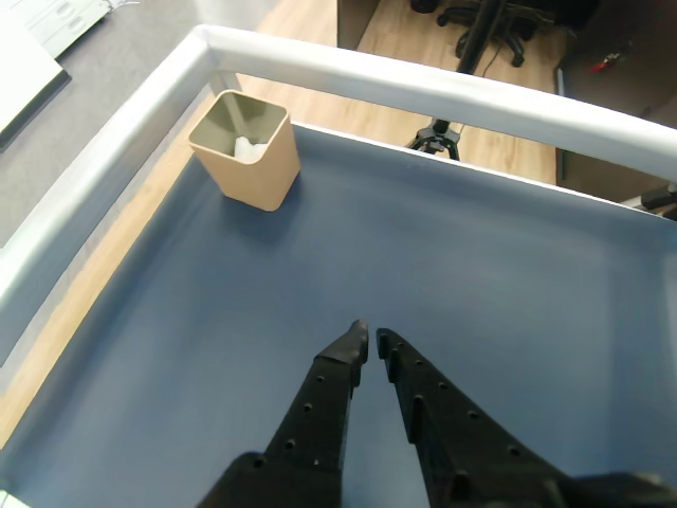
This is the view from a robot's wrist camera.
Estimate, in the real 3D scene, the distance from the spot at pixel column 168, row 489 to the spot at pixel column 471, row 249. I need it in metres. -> 0.317 m.
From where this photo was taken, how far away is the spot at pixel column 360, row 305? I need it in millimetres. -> 234 mm.
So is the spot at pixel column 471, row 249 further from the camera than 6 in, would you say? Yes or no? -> Yes.
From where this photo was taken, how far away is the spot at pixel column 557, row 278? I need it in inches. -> 9.4 in.
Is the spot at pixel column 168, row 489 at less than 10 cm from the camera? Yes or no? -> No.
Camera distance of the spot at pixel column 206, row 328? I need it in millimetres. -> 229 mm.
